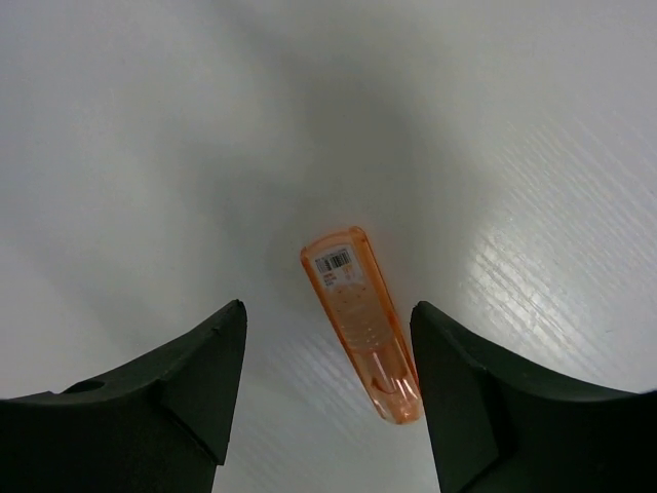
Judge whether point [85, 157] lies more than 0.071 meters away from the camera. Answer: Yes.
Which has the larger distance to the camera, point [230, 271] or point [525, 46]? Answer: point [230, 271]
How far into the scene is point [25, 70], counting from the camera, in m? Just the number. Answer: 0.174
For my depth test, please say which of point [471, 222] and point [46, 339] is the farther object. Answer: point [46, 339]
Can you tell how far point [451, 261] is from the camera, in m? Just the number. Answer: 0.158
